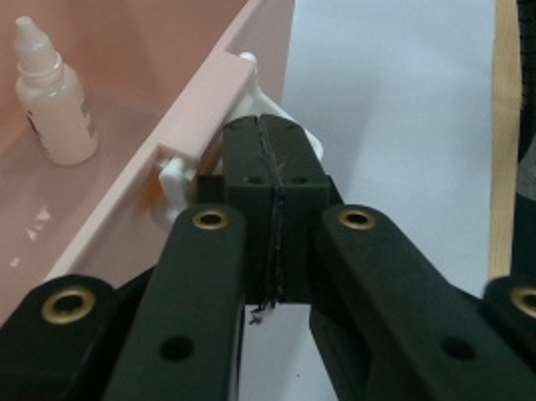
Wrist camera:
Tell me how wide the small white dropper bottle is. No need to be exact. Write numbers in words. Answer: Three centimetres.
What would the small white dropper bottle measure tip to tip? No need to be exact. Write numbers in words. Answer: Eight centimetres.
